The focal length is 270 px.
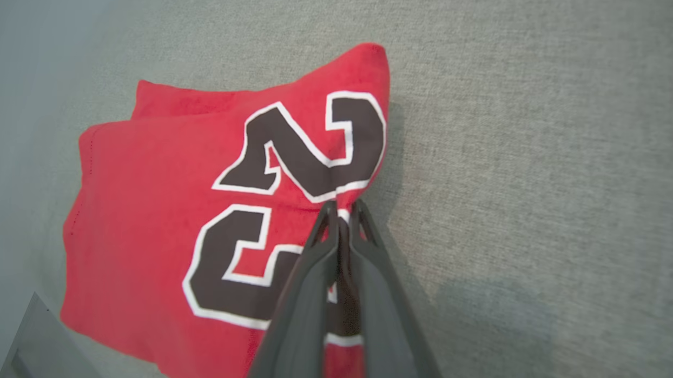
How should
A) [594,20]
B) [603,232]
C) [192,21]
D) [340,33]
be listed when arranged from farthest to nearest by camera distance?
[192,21]
[340,33]
[594,20]
[603,232]

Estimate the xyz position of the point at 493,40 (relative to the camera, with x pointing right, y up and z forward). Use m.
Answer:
(0.080, 0.076, 0.133)

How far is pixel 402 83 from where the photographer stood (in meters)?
0.144

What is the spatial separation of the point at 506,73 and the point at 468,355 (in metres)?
0.126

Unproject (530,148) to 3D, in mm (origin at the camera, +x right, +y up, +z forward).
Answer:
(83, 17, 113)

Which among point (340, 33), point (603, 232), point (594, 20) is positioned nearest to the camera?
point (603, 232)

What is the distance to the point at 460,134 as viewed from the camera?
12.5 centimetres

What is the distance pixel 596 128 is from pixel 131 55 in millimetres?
390

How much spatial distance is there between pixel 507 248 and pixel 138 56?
14.17 inches

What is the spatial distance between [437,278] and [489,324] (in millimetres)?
24

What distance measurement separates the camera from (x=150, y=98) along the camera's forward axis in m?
0.197

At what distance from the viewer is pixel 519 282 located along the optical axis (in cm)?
10.2

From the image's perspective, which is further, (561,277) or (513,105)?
(513,105)

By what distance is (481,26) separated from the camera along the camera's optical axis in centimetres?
13.8

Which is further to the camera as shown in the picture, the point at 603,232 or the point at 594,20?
the point at 594,20

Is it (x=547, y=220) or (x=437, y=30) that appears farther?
(x=437, y=30)

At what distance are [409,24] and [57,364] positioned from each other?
36.1 cm

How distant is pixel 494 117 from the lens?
12.2 centimetres

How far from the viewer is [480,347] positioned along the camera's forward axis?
102 millimetres

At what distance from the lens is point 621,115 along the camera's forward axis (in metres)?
0.105

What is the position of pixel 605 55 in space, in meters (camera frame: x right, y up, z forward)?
(0.121, 0.060, 0.113)

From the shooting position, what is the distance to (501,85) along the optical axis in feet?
0.411
